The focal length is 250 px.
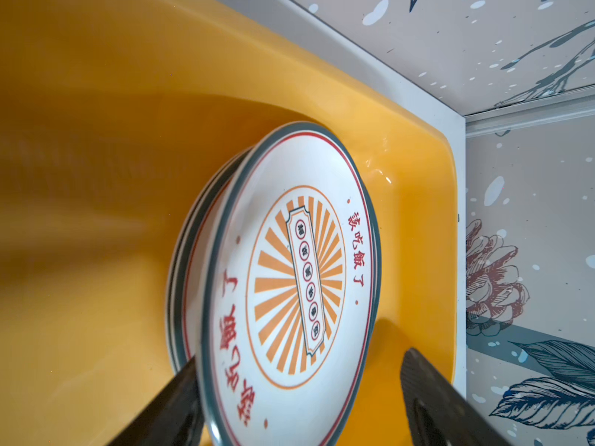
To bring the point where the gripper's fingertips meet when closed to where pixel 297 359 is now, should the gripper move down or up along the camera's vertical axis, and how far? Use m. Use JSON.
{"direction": "down", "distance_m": 0.024}

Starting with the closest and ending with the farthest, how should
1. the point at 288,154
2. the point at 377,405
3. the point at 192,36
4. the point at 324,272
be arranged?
1. the point at 192,36
2. the point at 288,154
3. the point at 324,272
4. the point at 377,405

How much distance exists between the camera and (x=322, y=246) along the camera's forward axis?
17.0 cm

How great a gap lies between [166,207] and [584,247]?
2.248 ft

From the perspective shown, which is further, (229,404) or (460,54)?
(460,54)

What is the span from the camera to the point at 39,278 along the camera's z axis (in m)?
0.101

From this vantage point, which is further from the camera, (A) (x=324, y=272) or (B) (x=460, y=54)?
(B) (x=460, y=54)

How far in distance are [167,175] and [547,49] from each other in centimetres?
47.6

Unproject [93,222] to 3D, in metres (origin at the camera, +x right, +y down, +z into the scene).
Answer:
(-0.088, 0.000, 0.111)

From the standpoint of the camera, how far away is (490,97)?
1.493ft

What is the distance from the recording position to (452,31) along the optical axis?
0.884 ft

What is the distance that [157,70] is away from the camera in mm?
89

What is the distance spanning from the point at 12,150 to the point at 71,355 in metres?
0.078

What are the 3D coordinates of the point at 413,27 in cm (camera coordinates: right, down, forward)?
(12.4, -19.5, 25.8)

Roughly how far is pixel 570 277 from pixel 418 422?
622mm

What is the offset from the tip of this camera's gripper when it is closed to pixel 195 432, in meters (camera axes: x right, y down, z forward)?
(-0.036, 0.014, -0.011)

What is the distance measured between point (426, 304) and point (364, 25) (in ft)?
0.921

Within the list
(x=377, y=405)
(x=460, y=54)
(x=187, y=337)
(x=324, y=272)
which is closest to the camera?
(x=187, y=337)

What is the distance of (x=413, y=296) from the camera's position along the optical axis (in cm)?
28.0

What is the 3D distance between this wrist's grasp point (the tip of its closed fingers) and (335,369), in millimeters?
99

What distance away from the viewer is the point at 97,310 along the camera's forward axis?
0.374 feet

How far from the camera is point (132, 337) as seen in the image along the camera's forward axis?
0.124 m

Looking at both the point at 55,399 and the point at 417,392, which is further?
the point at 55,399

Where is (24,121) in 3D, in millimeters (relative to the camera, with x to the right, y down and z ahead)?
(-98, -34, 93)

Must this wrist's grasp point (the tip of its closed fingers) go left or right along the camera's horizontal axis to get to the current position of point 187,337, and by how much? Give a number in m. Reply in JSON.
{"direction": "left", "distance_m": 0.045}

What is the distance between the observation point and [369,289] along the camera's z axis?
0.213 m

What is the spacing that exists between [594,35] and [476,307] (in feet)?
1.692
